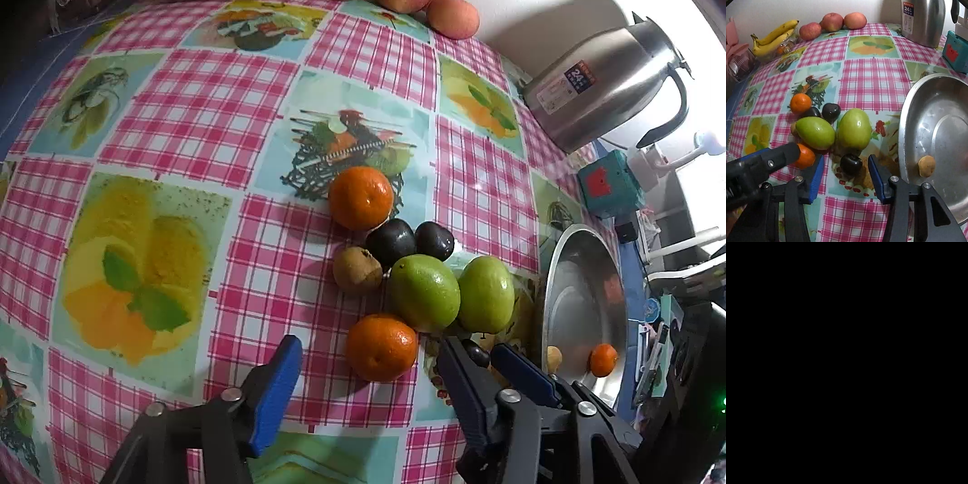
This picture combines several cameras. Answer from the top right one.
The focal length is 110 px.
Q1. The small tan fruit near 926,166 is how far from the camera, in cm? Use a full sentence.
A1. From the lens, the small tan fruit near 926,166 is about 9.8cm away.

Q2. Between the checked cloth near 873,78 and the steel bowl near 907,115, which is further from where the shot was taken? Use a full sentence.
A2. Depth comparison of the steel bowl near 907,115 and the checked cloth near 873,78: the farther is the checked cloth.

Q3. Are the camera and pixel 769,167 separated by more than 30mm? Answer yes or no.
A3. yes

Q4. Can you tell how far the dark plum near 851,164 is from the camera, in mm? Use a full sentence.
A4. The depth of the dark plum near 851,164 is 119mm.

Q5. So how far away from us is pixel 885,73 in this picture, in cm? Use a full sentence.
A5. From the lens, pixel 885,73 is about 18.1cm away.

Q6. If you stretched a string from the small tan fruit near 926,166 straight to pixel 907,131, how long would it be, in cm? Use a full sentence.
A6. As the crow flies, the small tan fruit near 926,166 to pixel 907,131 is 4.7cm.

